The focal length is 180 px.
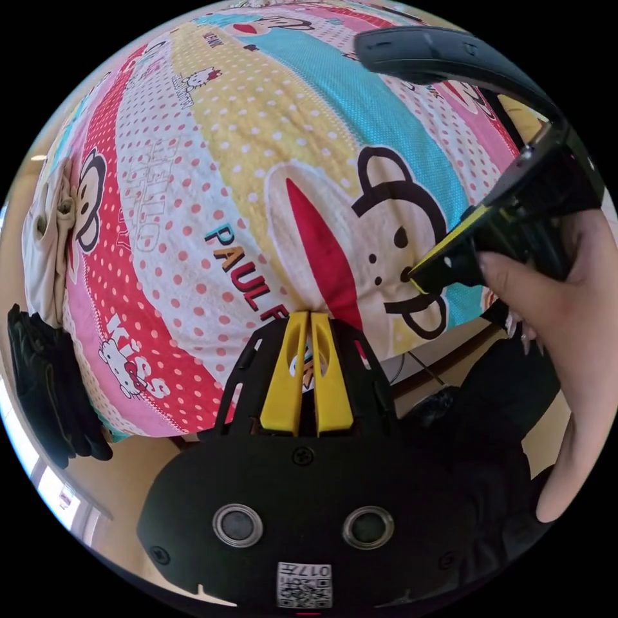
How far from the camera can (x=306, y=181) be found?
115mm

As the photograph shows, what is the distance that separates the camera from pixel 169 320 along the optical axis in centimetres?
12.9

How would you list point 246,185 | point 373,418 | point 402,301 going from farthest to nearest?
point 402,301, point 246,185, point 373,418

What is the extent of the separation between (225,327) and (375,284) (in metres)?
0.12

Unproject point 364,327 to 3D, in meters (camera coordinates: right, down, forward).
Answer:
(0.044, 0.010, 0.152)

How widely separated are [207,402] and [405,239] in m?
0.24

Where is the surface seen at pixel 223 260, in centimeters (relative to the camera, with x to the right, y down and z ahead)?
(-6.7, -4.2, 12.3)

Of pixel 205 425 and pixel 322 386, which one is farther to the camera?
pixel 205 425

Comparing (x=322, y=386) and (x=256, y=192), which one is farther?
(x=256, y=192)

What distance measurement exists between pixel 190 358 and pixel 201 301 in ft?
0.18

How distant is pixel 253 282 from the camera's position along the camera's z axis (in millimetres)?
129

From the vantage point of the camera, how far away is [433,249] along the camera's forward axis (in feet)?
0.42

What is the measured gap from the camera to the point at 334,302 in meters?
0.14

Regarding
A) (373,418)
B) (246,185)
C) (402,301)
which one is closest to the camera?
(373,418)

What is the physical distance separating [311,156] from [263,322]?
13.8cm

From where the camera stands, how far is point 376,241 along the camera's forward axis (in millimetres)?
130

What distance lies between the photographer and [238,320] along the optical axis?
0.14 m

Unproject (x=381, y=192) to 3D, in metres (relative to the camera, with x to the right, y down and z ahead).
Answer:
(0.056, -0.099, 0.120)

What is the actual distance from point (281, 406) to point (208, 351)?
106 millimetres

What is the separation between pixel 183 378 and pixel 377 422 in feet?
0.57

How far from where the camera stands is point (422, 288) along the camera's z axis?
0.465 ft

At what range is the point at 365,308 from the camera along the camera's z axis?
0.15m

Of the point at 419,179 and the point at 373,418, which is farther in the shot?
the point at 419,179
